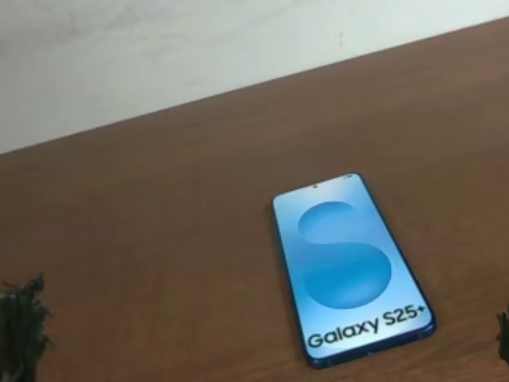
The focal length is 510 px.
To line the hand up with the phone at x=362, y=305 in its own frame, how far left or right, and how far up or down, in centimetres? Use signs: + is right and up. +4.7, -14.5
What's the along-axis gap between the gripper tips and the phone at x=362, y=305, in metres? 0.154
